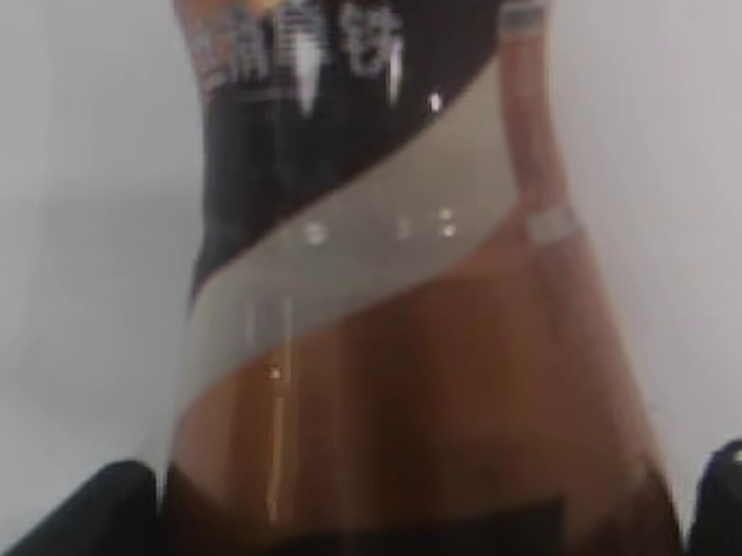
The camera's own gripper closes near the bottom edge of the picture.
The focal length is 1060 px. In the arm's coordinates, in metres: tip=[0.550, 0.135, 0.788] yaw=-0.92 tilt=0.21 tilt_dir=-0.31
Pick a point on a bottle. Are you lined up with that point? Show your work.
Bottle: at (419, 526)
Where the gripper would land: (424, 539)
Offset right in the image ≈ -0.006 m
Offset up in the image ≈ 0.016 m
Image right, in the arm's axes = (cos(yaw), sin(yaw)) = (cos(-0.92), sin(-0.92)) = (0.606, -0.796)
Image up, in the arm's axes = (-sin(yaw), cos(yaw)) = (0.796, 0.606)
Move = offset right * image right + offset up * image up = -0.006 * (0.606, -0.796) + 0.016 * (0.796, 0.606) = (0.009, 0.014) m
New position = tip + move = (0.550, 0.135) + (0.009, 0.014) = (0.559, 0.149) m
Length of the move = sqrt(0.009^2 + 0.014^2) = 0.017 m
Lined up (within 0.02 m)? 0.017 < 0.02, so yes
